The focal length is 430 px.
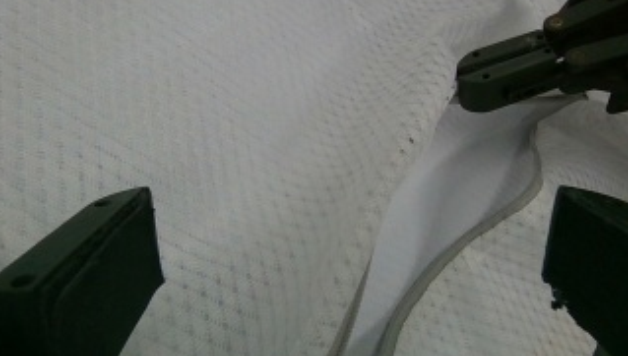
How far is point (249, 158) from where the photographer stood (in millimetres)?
180

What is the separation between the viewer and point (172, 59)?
0.179 metres

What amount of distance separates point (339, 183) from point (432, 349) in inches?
3.27

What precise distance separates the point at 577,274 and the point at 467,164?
158 mm

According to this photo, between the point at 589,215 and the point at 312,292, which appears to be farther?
the point at 312,292

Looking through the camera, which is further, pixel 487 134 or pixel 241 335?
pixel 487 134

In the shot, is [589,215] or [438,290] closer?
[589,215]

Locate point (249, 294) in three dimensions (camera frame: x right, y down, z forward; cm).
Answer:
(-2.5, 4.4, 16.1)

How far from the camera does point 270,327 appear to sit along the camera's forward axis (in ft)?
0.525

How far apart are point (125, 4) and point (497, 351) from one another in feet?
0.751

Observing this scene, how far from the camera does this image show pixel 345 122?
0.210 metres

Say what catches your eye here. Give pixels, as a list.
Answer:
- white mesh bag [237,118]

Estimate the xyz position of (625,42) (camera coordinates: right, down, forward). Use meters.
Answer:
(0.131, -0.057, 0.179)

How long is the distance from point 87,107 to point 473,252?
0.613 feet

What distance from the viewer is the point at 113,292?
77 mm

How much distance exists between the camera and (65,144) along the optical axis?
0.490 feet

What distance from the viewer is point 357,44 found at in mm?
233

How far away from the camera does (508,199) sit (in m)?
0.242
